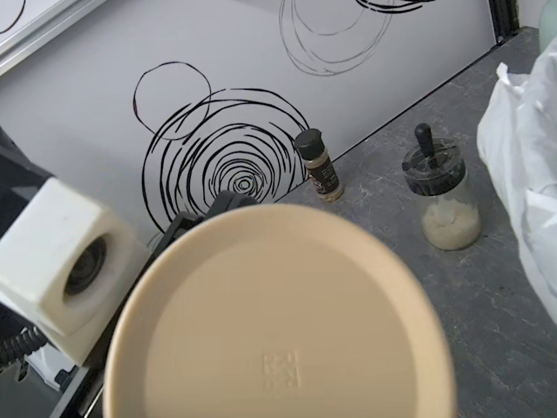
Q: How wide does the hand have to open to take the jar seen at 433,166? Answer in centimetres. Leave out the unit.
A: 5.2
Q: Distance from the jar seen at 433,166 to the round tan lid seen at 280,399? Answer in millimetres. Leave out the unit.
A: 408
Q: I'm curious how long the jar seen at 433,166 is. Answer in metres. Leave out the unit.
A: 0.148
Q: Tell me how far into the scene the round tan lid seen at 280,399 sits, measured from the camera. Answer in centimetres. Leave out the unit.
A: 9.8
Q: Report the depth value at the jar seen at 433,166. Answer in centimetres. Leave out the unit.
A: 46.1
